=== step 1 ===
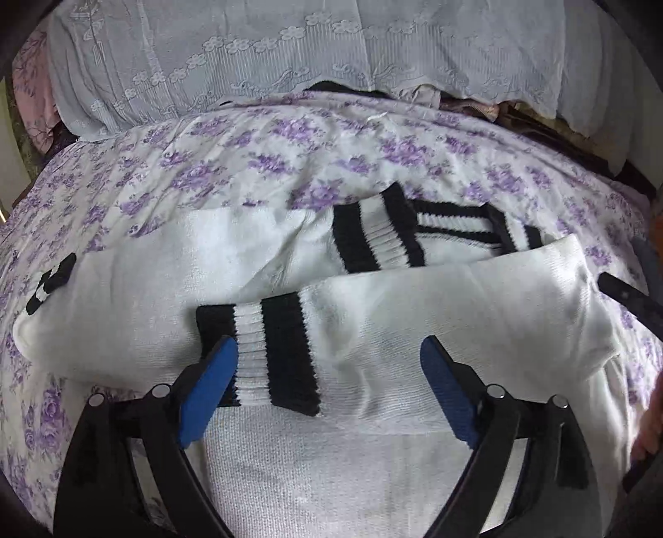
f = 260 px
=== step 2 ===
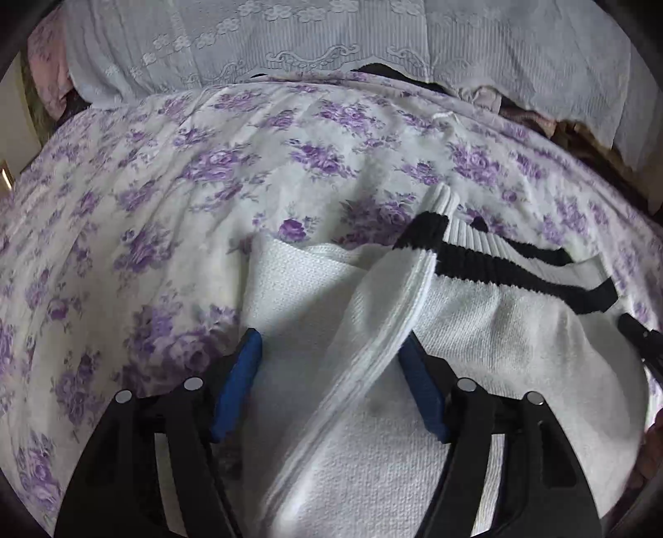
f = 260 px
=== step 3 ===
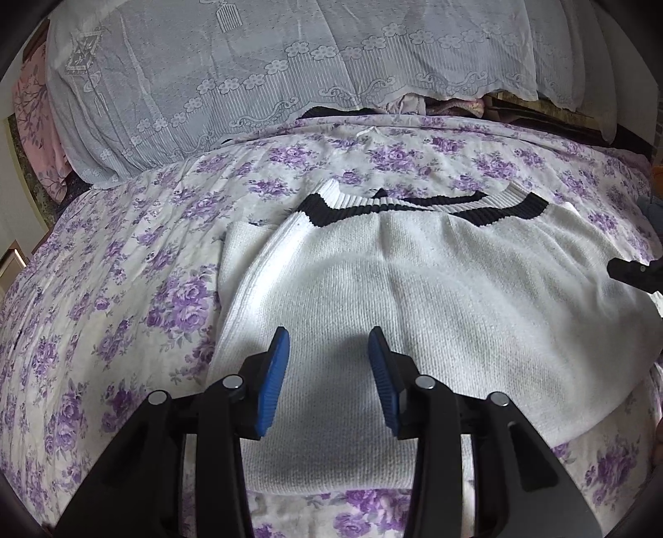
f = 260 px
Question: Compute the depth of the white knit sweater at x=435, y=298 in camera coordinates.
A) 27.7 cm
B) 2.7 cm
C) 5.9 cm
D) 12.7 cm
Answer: D)

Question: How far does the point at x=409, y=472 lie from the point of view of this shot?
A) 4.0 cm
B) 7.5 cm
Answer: B)

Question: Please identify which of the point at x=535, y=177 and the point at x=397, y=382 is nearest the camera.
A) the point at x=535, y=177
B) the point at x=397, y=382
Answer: B)

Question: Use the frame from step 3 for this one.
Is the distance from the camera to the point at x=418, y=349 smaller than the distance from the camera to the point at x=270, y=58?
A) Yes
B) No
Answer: A)

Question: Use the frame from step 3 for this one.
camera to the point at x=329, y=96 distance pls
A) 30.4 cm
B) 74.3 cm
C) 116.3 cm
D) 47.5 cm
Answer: D)

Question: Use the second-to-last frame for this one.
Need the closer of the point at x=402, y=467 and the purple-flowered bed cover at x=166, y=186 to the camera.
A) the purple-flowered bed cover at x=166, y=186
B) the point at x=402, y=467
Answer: B)

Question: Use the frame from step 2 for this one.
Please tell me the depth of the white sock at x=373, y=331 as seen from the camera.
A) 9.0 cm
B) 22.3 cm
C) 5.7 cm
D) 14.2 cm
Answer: A)

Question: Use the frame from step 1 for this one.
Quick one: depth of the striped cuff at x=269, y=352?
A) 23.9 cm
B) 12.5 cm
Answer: B)

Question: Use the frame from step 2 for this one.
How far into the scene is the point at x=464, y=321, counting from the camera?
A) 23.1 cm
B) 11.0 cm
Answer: B)

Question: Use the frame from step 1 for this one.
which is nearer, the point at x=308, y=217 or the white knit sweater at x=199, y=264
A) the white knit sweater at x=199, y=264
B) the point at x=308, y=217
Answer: A)

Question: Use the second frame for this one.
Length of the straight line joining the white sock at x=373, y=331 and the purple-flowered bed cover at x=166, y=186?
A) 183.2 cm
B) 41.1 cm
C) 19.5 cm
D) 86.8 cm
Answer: C)

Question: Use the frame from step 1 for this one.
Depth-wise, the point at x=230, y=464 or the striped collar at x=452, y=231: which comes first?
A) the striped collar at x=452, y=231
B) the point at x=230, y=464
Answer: B)

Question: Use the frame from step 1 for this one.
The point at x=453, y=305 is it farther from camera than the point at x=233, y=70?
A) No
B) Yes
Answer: A)

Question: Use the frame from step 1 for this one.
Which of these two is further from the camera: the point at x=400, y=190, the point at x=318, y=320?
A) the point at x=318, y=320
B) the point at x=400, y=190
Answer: B)

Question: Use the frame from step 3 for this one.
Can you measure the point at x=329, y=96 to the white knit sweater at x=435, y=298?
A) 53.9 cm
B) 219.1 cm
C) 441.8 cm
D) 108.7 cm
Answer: A)

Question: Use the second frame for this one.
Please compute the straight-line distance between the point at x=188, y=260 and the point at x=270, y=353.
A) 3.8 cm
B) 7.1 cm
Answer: B)

